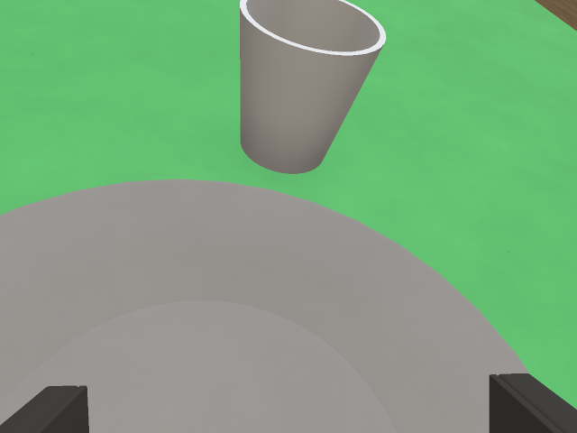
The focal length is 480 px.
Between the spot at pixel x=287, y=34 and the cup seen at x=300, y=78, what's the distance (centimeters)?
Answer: Around 6.1 centimetres
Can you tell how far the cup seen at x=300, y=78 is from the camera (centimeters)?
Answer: Around 21.5 centimetres
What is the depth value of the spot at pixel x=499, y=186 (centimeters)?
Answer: Around 29.8 centimetres
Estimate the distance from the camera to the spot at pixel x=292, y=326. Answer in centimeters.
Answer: Around 19.2 centimetres
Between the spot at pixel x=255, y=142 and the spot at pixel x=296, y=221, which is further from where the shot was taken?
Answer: The spot at pixel x=255, y=142
